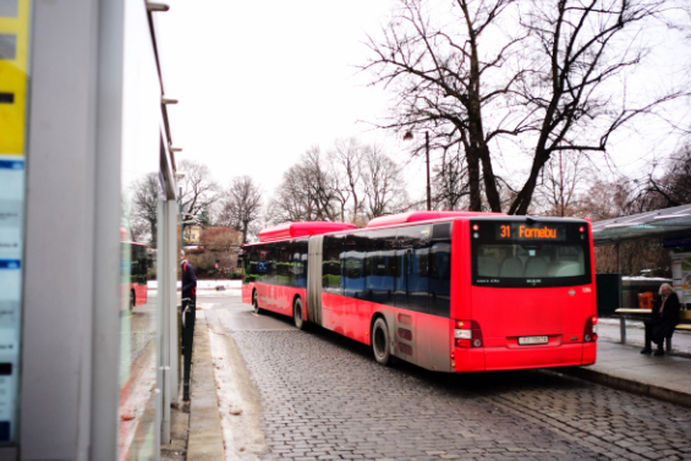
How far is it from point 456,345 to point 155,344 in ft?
19.6

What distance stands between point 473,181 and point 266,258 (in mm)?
8097

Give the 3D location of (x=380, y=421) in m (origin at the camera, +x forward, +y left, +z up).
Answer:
(7.02, -0.43, -2.33)

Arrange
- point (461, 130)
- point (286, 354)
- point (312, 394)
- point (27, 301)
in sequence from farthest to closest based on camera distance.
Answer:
point (461, 130), point (286, 354), point (312, 394), point (27, 301)

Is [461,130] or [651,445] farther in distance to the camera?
[461,130]

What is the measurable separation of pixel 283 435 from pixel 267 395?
6.97ft

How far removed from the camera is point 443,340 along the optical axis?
9.01 metres

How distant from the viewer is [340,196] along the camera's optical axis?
63.3 meters

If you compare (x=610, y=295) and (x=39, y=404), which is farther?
(x=610, y=295)

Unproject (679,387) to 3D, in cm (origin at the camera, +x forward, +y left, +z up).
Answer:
(830, -481, -226)

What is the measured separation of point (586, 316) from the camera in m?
9.22

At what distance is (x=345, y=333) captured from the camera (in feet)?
45.7

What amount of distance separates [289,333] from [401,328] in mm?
6630

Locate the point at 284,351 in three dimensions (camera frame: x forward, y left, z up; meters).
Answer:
(13.02, 1.38, -2.74)

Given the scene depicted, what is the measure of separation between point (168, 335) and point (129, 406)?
3.37m

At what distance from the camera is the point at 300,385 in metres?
9.20

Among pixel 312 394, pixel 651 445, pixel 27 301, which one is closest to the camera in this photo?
pixel 27 301

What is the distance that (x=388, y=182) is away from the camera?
61.7 metres

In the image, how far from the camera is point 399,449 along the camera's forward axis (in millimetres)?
5874

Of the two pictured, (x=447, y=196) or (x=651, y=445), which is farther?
(x=447, y=196)

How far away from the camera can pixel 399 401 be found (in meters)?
8.16

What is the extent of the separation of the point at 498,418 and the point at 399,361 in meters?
4.53

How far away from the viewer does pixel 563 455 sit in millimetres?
5738
